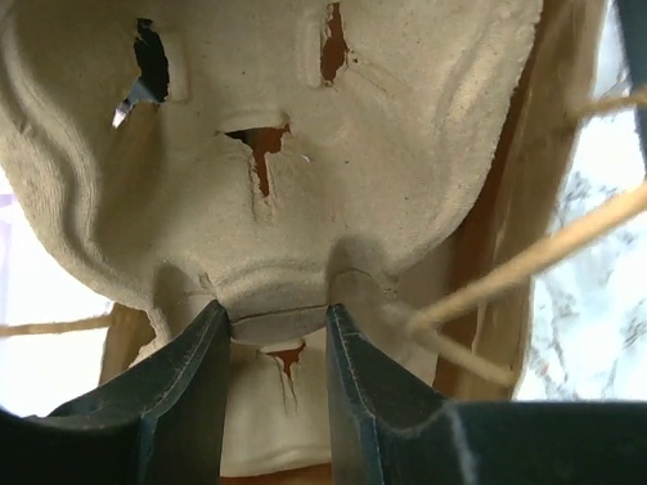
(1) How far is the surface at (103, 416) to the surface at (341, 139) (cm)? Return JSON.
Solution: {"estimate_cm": 8.7}
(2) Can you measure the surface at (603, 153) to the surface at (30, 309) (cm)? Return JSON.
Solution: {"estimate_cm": 64.6}
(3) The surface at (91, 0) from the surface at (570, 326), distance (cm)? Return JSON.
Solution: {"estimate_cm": 40.4}
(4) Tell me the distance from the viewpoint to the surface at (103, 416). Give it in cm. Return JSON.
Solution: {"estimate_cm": 7.0}
